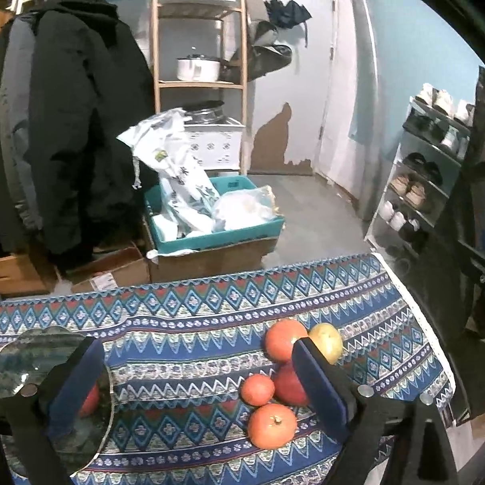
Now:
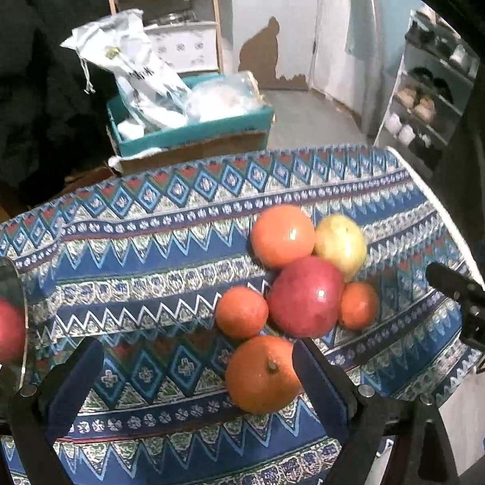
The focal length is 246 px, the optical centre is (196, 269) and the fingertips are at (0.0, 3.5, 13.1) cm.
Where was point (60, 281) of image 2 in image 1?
[130, 360]
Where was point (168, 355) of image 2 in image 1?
[209, 415]
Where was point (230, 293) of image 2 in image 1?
[249, 377]
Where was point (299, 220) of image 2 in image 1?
[298, 329]
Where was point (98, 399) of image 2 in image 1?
[161, 442]
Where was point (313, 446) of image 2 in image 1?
[302, 471]
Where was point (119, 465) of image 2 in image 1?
out of view
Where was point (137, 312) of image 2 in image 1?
[188, 387]
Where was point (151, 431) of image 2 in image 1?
[196, 462]
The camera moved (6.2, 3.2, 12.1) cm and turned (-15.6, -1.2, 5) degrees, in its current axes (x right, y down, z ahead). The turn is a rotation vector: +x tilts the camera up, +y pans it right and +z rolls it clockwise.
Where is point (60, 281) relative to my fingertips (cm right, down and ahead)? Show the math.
Match in image 1: (130, 360)
Lens distortion: too large to triangulate
Depth: about 22.5 cm
Right of the camera: about -14.0 cm
Down from the camera: about 1.2 cm
Offset = (right, down, depth) - fingertips = (-14.0, 1.2, 22.5) - (0.0, 3.5, 13.1) = (-14.0, -2.3, 9.4) cm
Is that point where the fingertips would close? no
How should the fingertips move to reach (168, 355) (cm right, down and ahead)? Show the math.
Match in image 1: (209, 415)
Lens distortion: too large to triangulate
Depth: about 20.9 cm
Right of the camera: about -2.5 cm
Down from the camera: about 7.7 cm
Offset = (right, down, depth) - fingertips = (-2.5, 7.7, 20.9) - (0.0, 3.5, 13.1) = (-2.5, 4.2, 7.8) cm
Is that point where the fingertips would close? no
